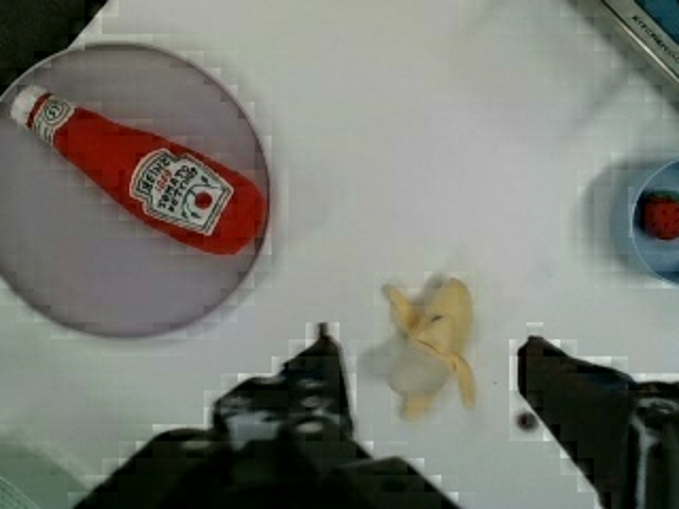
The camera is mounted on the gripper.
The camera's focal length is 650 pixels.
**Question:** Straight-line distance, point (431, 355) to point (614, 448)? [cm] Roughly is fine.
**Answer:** Roughly 42 cm in a straight line.

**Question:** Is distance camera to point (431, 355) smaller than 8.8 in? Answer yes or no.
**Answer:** no

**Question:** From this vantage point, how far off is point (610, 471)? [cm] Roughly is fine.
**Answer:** Roughly 14 cm from the viewpoint.

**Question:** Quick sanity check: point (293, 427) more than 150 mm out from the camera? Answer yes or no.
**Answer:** no

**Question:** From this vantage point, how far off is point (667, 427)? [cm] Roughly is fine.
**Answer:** It's 12 cm away.

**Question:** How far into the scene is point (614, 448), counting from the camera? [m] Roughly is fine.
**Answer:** 0.14 m from the camera.

